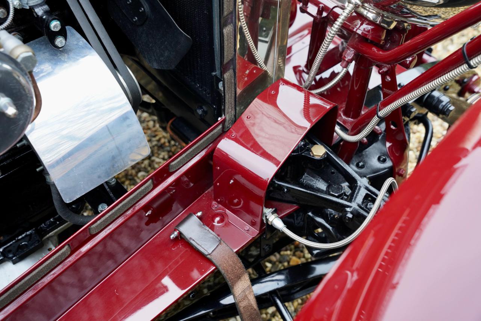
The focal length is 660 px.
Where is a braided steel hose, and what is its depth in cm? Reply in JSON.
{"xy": [347, 239], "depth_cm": 93.3}
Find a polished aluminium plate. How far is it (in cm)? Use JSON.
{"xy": [82, 118], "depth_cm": 89.5}
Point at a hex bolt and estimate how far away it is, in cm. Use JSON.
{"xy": [177, 232], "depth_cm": 98.8}
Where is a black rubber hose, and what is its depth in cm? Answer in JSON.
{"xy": [427, 136], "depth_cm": 116.1}
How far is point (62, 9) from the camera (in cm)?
96.7
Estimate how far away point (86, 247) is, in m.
0.910
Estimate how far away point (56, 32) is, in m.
0.886
